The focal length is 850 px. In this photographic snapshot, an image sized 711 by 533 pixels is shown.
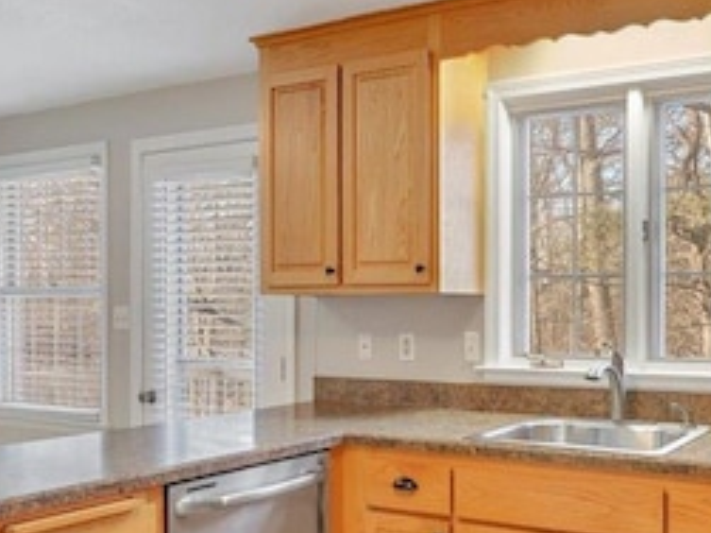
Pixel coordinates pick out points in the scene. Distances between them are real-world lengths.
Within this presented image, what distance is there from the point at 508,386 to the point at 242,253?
5.03 ft

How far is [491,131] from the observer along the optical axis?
314 centimetres

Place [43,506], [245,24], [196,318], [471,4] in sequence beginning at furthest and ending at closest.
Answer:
1. [196,318]
2. [245,24]
3. [471,4]
4. [43,506]

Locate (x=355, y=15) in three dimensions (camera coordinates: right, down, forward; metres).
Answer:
(0.03, -0.86, 3.10)

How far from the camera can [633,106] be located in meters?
2.82

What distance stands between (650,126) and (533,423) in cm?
110

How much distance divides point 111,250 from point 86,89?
0.76m

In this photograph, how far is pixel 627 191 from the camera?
2853 mm

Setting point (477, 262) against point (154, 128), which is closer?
point (477, 262)

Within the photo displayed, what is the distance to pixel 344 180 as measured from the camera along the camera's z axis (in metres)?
3.12

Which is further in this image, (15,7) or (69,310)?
(69,310)

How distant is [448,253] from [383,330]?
1.90ft

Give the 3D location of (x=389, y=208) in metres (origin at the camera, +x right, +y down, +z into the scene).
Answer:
(0.14, -0.20, 3.00)

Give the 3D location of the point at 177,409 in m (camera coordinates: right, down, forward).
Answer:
(-0.80, 0.69, 4.24)

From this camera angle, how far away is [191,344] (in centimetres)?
420

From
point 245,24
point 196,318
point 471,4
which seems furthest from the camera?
point 196,318

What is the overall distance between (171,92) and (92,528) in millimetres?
2672

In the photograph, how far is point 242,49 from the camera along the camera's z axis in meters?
3.65

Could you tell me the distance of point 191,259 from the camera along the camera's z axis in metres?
4.22

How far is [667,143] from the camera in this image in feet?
9.19

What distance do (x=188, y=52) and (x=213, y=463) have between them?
2.00 metres

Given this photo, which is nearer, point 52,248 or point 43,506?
point 43,506

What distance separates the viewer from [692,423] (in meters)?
2.51
